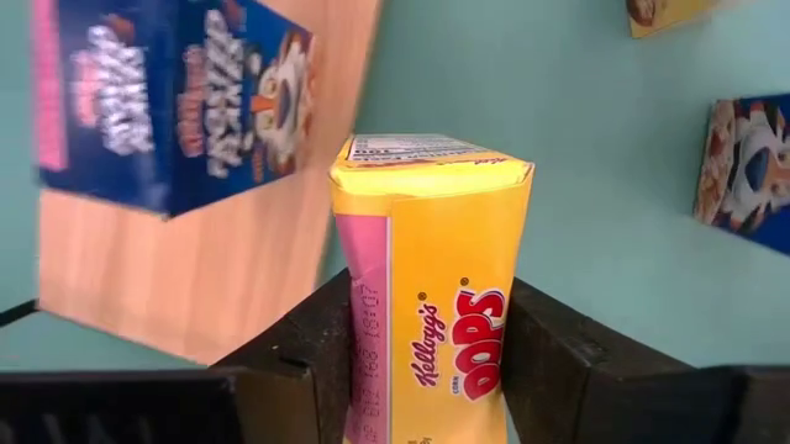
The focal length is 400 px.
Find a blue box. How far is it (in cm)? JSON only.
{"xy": [174, 119], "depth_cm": 11.5}
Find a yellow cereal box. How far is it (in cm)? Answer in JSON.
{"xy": [432, 193], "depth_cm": 7.1}
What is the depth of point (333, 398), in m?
0.074
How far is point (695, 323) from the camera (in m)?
0.268
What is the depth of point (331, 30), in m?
0.222
